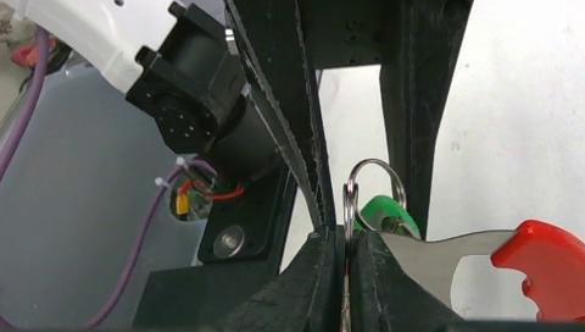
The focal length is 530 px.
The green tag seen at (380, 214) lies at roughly 0.15 metres from the camera.
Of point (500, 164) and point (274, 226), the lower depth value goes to point (500, 164).
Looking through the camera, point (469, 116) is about 0.41 metres away.
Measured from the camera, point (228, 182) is 0.48 metres away.
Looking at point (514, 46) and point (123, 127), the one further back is point (123, 127).
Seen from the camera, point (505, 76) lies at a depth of 0.41 metres.
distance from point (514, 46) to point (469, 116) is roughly 0.08 metres
